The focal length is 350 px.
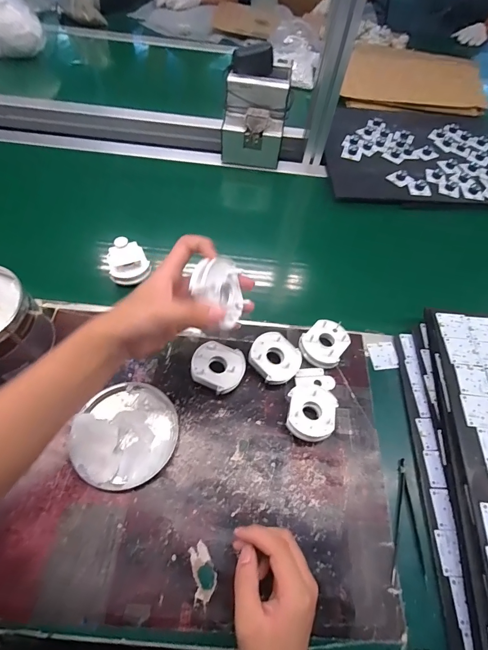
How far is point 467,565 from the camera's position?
37.3cm

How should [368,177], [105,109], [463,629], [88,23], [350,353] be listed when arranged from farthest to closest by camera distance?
1. [88,23]
2. [105,109]
3. [368,177]
4. [350,353]
5. [463,629]

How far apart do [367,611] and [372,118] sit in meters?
0.99

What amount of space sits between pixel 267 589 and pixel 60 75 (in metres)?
1.33

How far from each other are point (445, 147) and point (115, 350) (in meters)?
0.91

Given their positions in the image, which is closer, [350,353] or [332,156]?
[350,353]

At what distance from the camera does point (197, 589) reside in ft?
1.22

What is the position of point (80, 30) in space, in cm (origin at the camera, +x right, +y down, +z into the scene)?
(-56.2, -101.5, 119.9)

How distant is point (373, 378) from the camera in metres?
0.52

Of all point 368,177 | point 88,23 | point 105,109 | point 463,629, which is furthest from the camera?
point 88,23

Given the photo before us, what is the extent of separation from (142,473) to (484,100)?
1.26m

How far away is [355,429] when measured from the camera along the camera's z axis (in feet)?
1.54

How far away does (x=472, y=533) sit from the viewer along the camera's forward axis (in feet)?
1.24

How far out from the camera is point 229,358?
473 millimetres

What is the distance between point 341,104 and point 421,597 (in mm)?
1047

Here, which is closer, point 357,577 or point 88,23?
point 357,577

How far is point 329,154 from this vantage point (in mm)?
785

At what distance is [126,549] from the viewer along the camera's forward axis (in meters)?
0.39

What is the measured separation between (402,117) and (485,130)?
21.1cm

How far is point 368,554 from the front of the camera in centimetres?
39.4

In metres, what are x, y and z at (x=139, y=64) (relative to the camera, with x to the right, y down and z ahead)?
(-0.406, -1.015, 1.351)

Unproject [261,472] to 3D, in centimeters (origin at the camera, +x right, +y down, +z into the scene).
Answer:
(2.2, 18.3, 43.3)

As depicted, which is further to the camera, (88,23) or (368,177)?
(88,23)
